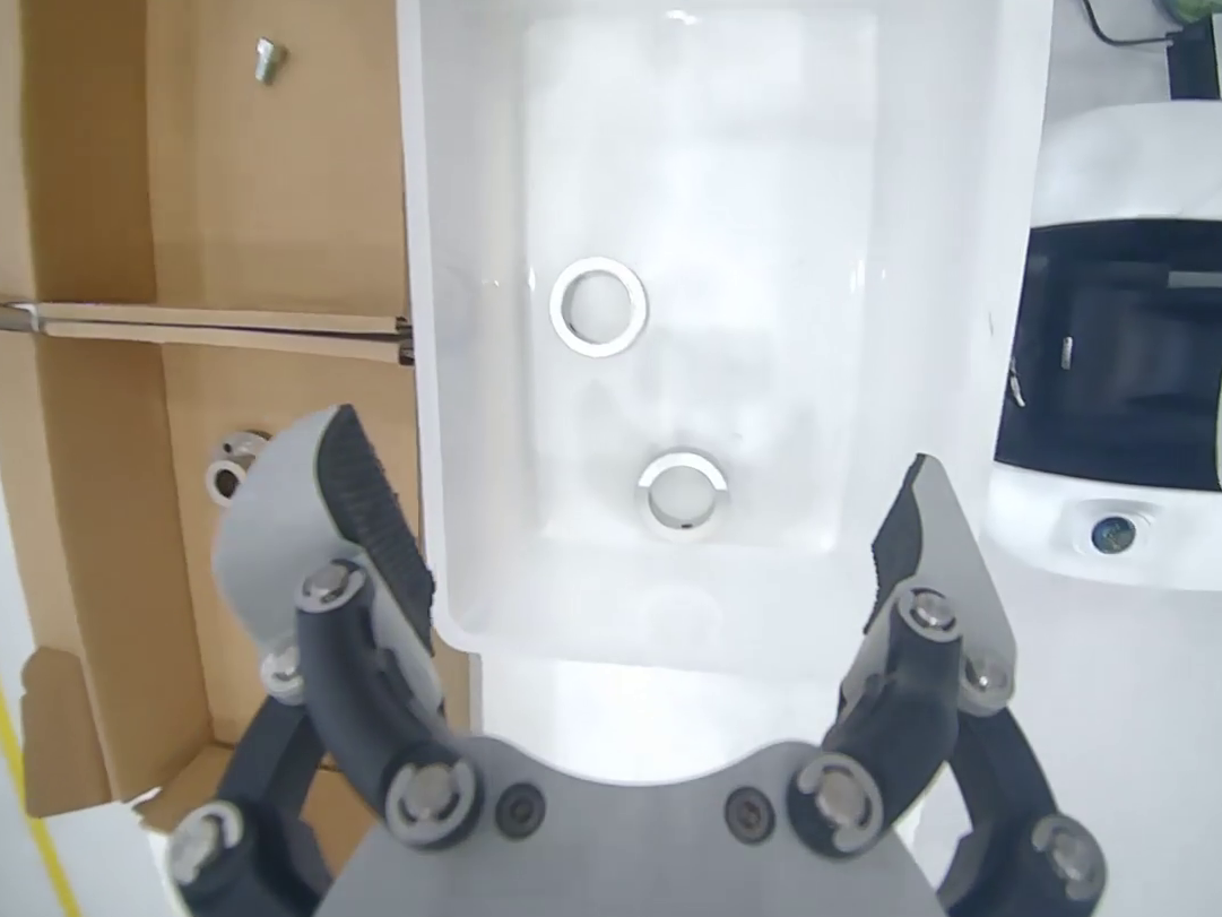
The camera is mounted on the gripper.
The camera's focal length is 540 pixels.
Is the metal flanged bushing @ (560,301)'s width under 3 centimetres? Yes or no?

no

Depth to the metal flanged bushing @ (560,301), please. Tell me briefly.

27.6 centimetres from the camera.

